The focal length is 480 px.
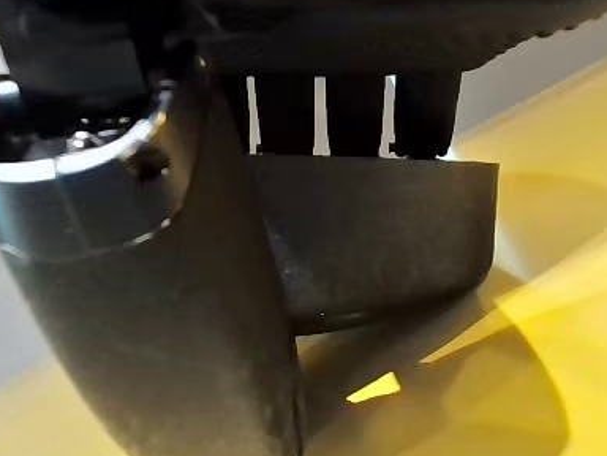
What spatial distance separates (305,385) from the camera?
4.96 inches

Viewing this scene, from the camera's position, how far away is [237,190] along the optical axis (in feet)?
0.206

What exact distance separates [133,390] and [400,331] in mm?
75

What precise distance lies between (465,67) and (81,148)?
2.40 inches

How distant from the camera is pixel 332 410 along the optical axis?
110mm

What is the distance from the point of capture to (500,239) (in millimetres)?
140

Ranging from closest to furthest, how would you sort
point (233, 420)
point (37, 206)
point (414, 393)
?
point (37, 206), point (233, 420), point (414, 393)

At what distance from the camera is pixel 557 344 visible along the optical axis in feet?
0.293

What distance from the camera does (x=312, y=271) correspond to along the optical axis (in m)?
0.092

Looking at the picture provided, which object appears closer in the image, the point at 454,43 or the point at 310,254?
the point at 454,43

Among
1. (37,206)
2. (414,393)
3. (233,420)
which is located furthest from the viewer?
(414,393)

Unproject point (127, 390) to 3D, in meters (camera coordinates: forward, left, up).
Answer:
(0.068, 0.024, -0.022)

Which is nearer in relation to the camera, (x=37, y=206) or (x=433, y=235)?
(x=37, y=206)

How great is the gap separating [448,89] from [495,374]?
0.073 meters

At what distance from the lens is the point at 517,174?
0.637 ft

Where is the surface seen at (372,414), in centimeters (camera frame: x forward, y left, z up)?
(10.1, -1.4, -3.8)

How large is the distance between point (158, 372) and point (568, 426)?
60 mm

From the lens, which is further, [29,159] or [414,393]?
[414,393]

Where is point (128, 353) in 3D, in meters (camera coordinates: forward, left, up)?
(0.063, 0.023, -0.016)

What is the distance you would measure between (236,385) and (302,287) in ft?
0.088

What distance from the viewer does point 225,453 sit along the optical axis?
0.078m

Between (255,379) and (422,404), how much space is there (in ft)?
0.135

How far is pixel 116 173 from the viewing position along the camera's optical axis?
0.167 feet
